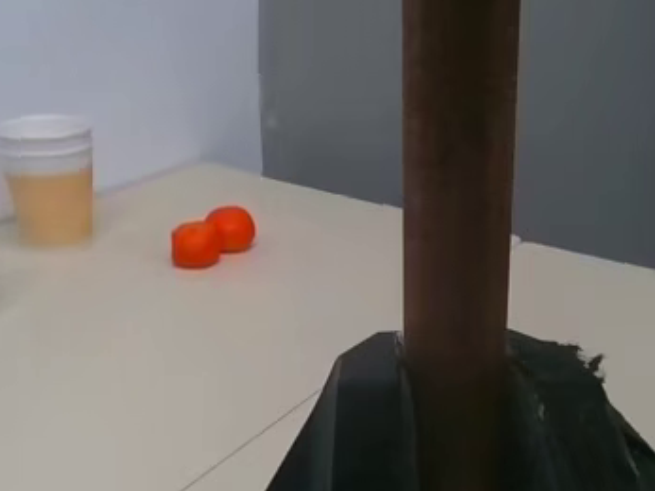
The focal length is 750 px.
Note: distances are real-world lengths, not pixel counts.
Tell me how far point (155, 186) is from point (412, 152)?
0.680 meters

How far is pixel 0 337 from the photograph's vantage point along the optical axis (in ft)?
1.483

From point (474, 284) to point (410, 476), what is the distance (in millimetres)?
23

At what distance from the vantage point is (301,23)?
0.786m

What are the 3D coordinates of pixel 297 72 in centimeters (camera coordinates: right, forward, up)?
(-3.1, 80.2, 18.1)

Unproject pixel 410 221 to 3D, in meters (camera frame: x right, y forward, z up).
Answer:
(0.009, 0.081, 0.002)

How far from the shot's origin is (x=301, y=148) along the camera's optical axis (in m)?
0.822

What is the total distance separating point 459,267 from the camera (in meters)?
0.078

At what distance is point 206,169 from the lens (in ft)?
2.593

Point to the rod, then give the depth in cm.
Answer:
(465, 116), 7.6 cm

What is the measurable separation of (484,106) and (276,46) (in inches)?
29.81

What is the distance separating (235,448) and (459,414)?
28.8cm

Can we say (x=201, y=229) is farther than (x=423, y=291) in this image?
Yes

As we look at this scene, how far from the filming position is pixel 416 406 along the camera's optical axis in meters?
0.082

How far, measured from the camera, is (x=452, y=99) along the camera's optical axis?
76 millimetres

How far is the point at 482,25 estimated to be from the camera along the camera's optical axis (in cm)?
7.5

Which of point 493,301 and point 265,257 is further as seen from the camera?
point 265,257
